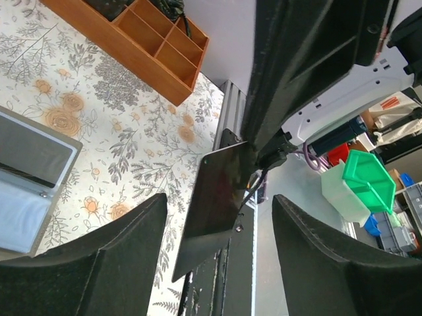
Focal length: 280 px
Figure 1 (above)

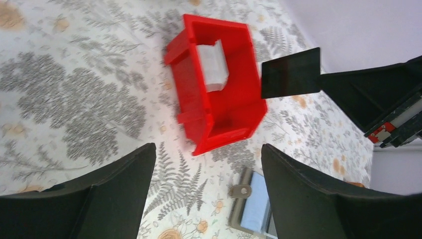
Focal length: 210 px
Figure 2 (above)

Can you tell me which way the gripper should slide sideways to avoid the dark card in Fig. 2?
Left.
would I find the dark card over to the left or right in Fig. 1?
Left.
